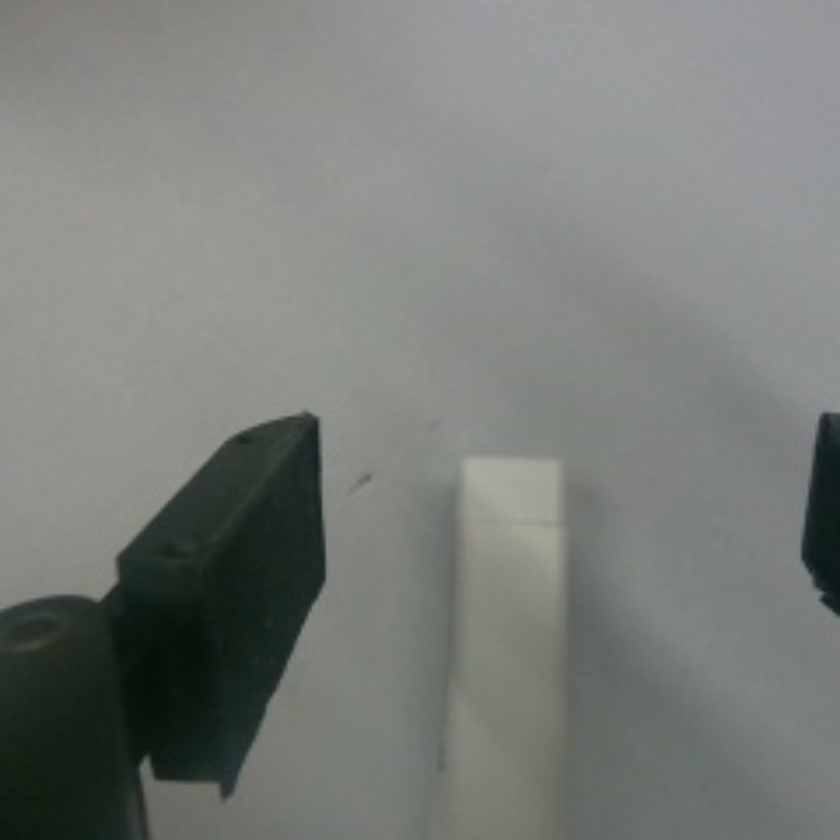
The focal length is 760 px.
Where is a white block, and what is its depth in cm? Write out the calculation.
Pixel: (509, 645)
Opposite edges: (456, 649), (565, 649)
Apparent size = 565 - 456 = 109 px
Real size ≈ 1.7 cm
Depth = focal length × real size / apparent size = 760 × 1.7 / 109 = 11.9 cm
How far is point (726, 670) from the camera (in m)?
0.141
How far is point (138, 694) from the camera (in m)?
0.066
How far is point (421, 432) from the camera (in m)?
0.152
